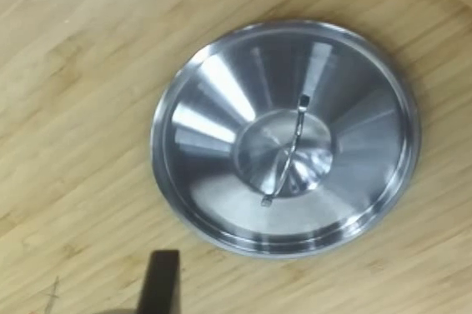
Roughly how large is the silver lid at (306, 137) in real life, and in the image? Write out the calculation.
Actual size ~ 11.8 cm
Edges: (151, 148), (418, 130)
Size in the image = sqrt((418 - 151)**2 + (148 - 130)**2) = 268 px
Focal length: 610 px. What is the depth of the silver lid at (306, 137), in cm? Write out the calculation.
Distance = focal length * actual size / size in the image = 610 * 11.8 / 268 = 26.9 cm
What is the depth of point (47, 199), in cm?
29.2
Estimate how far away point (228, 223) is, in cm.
29.7
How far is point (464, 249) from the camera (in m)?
0.315
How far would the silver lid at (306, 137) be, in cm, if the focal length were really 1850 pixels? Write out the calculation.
Distance = focal length * actual size / size in the image = 1850 * 11.8 / 268 = 81.5 cm
